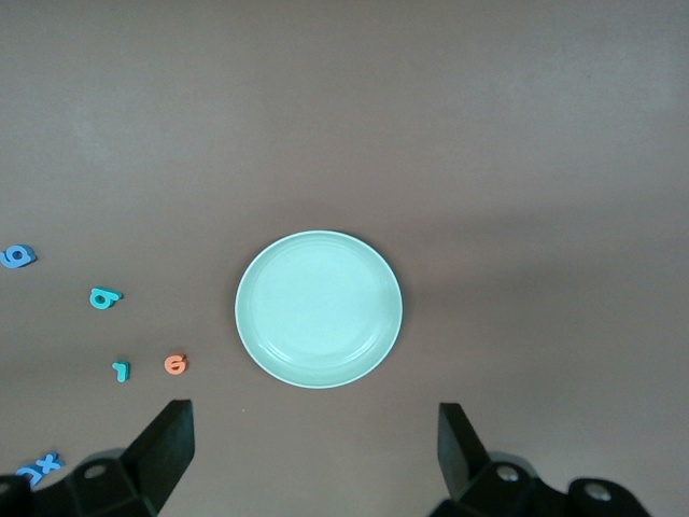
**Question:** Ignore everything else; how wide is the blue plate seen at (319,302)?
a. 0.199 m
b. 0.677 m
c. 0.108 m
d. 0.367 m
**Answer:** a

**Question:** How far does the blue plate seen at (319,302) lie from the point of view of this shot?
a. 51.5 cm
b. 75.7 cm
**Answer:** a

